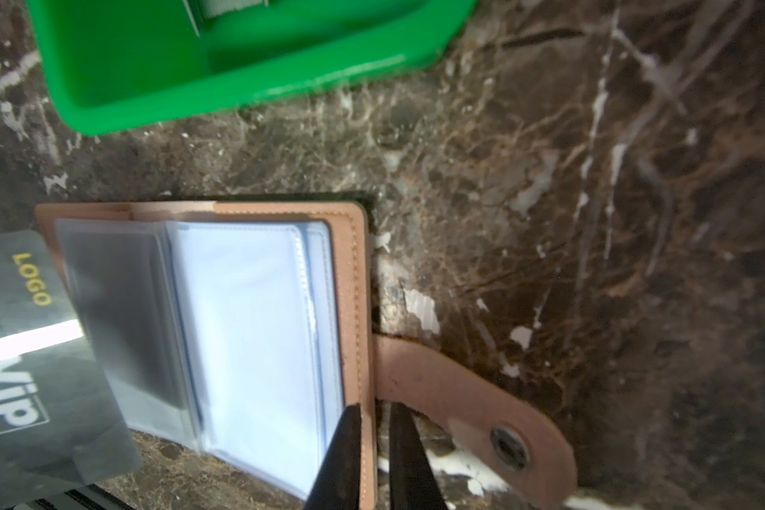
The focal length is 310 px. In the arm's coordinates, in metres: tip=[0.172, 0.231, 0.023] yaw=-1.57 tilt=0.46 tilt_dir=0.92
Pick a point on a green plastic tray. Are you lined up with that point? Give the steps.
Green plastic tray: pixel (132, 72)
Where the gripper would land: (381, 398)
Error right in the picture: about -0.059 m
Error up in the picture: about 0.094 m
Picture right, in the arm's axes = (cos(yaw), sin(yaw)) = (cos(-1.57), sin(-1.57)) = (0.001, -1.000)
Picture up, in the arm's axes = (-sin(yaw), cos(yaw)) = (1.000, 0.001)
Move = error right * picture right + error up * picture up = -0.059 * (0.001, -1.000) + 0.094 * (1.000, 0.001) = (0.094, 0.059) m
Target = tip + move = (0.172, 0.231) + (0.094, 0.059) = (0.266, 0.290) m
Length of the move = sqrt(0.094^2 + 0.059^2) = 0.111 m
Lined up (within 0.02 m)? 0.111 >= 0.02, so no
